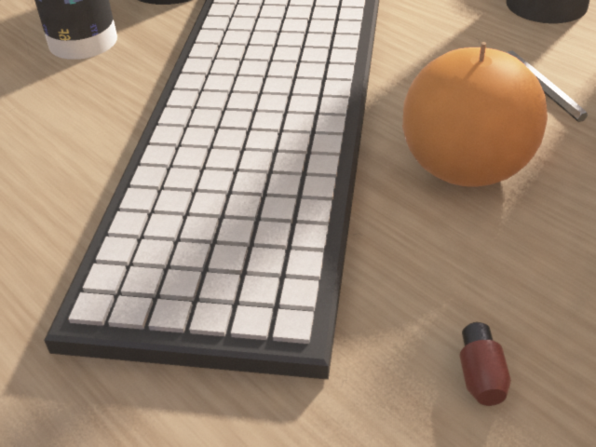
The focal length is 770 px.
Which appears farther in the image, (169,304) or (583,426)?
(169,304)

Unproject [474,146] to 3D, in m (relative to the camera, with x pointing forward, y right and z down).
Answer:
(0.389, 0.089, -0.039)

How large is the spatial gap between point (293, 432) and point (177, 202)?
144mm

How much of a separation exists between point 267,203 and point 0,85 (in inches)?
9.55

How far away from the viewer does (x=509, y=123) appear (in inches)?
15.17

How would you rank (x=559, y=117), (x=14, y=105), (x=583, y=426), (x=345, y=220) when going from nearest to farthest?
(x=583, y=426), (x=345, y=220), (x=559, y=117), (x=14, y=105)

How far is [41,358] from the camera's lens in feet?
1.17

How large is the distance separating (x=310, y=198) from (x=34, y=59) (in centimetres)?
26.5

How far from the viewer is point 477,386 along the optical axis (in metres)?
0.32

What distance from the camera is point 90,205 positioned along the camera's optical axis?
0.43 m

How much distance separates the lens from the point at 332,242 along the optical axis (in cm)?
38.6

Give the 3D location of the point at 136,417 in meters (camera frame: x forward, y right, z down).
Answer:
(0.332, -0.070, 0.084)

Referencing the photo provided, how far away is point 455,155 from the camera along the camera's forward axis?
39.5 centimetres

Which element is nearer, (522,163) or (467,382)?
(467,382)

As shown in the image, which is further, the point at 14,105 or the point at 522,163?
the point at 14,105

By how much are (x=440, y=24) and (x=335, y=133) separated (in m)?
0.17

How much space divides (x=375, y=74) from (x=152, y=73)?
6.07 inches

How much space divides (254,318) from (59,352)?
0.303ft

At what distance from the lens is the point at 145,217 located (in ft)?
1.32

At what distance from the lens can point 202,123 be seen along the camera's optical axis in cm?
45.9

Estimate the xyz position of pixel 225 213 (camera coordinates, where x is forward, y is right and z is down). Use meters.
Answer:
(0.400, -0.037, -0.005)

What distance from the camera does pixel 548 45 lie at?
0.54 meters

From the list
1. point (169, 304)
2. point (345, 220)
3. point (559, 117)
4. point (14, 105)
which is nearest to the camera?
point (169, 304)
